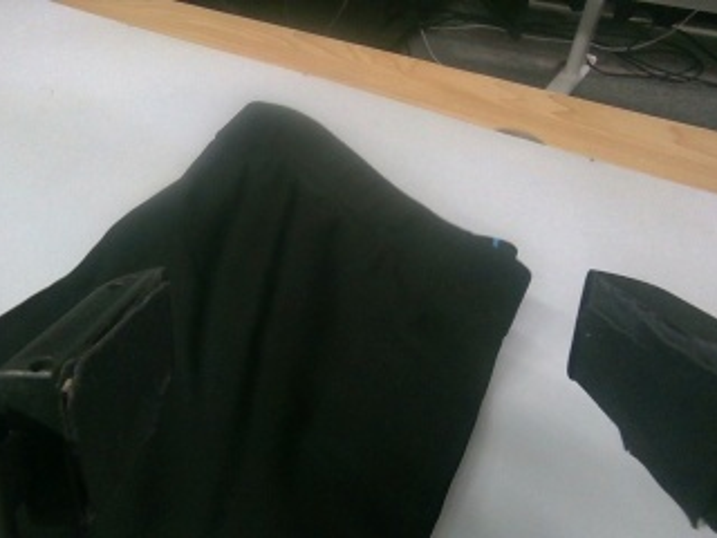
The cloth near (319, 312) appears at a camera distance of eight inches.
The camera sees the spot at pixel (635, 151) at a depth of thirteen inches.
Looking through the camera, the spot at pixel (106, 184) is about eleven inches away.
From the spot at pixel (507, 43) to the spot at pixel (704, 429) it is seventy-four inches.
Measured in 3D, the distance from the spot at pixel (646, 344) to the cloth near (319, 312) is five inches.
